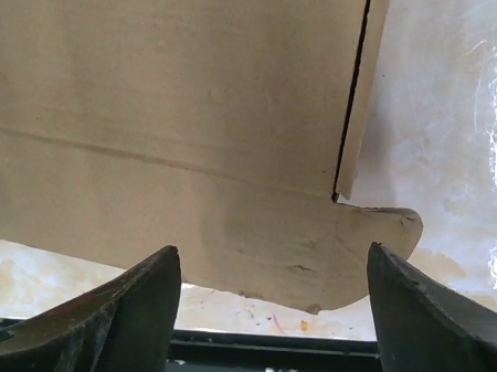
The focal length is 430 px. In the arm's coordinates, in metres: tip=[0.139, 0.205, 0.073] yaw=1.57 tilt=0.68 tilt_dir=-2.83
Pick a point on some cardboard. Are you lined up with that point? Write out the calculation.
Cardboard: pixel (147, 89)
Where the gripper would land if lowered straight down: (284, 241)
Offset right in the image: about -0.051 m
Offset up in the image: about 0.055 m
Image right, in the arm's axes = (cos(yaw), sin(yaw)) = (cos(1.57), sin(1.57)) = (0.001, 1.000)
Image up, in the arm's axes = (-sin(yaw), cos(yaw)) = (-1.000, 0.001)
Move = offset right * image right + offset up * image up = -0.051 * (0.001, 1.000) + 0.055 * (-1.000, 0.001) = (-0.055, -0.051) m
New position = tip + move = (0.139, 0.205) + (-0.055, -0.051) = (0.084, 0.154) m
Distance to move = sqrt((-0.055)^2 + (-0.051)^2) = 0.075 m
Lined up (within 0.02 m)? 0.075 >= 0.02, so no
